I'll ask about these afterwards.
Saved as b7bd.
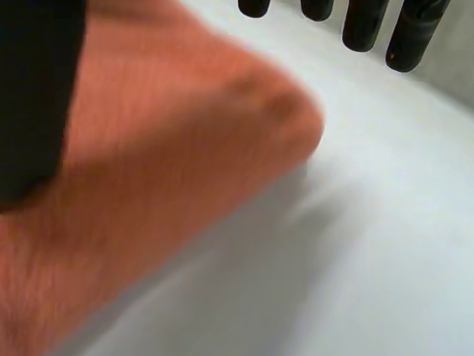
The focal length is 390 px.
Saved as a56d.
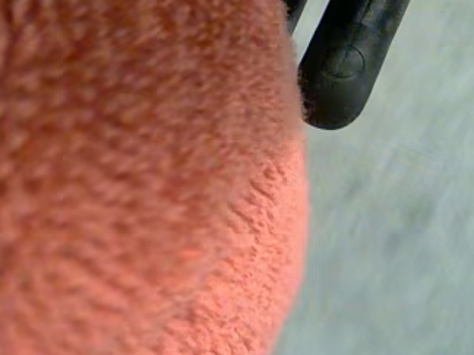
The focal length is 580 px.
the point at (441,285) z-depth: 49.8 cm
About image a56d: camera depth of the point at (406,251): 49.3 cm
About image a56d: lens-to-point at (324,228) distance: 48.7 cm
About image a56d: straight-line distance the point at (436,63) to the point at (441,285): 17.7 cm
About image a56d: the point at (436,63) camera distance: 47.1 cm
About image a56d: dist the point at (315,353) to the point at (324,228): 10.3 cm
